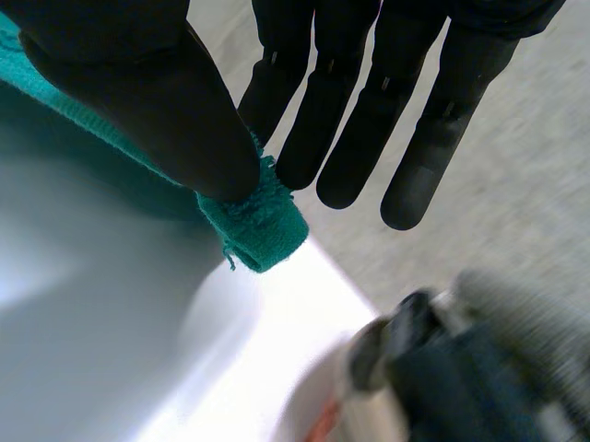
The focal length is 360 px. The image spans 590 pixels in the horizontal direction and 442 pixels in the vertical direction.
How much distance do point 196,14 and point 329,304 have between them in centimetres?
50.8

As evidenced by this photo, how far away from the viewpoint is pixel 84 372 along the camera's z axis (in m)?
0.177

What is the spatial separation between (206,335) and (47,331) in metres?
0.106

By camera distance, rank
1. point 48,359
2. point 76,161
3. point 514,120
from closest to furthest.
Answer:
point 48,359
point 76,161
point 514,120

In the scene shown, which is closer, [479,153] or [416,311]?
[416,311]

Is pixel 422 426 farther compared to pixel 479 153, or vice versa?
pixel 479 153

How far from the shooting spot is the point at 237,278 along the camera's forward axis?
342 millimetres

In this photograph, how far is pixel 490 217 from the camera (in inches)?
21.37

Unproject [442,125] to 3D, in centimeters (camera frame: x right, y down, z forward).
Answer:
(4.9, -3.0, 11.7)

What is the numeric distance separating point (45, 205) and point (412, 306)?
0.929ft

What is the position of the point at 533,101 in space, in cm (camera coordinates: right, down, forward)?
(33.7, -16.2, 50.2)

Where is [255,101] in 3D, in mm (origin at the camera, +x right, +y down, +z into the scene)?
(-13, -42, 131)

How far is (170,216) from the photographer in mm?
325

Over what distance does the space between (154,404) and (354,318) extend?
0.362 meters

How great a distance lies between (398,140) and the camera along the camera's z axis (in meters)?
0.554

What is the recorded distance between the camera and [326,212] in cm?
60.2

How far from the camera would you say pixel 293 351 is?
13.05 inches

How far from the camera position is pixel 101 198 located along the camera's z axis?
27.2 cm

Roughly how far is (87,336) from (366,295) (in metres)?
0.486

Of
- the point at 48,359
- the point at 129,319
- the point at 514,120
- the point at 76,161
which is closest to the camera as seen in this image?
the point at 48,359

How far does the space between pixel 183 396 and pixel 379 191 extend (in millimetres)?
441

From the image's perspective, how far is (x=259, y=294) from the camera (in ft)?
1.161

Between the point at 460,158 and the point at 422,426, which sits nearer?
the point at 422,426
